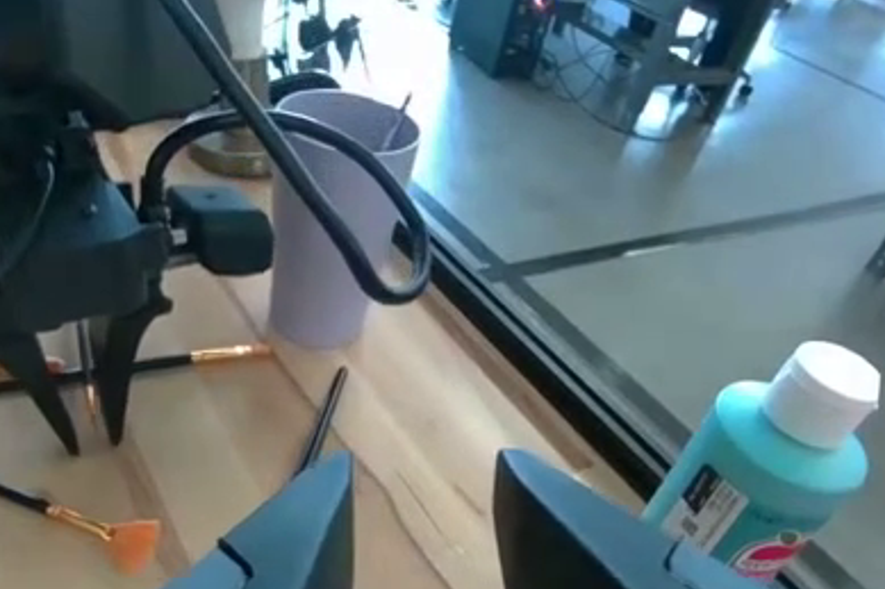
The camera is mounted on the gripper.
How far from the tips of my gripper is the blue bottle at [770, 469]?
16.7 centimeters.
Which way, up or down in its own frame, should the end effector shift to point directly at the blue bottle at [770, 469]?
Down.
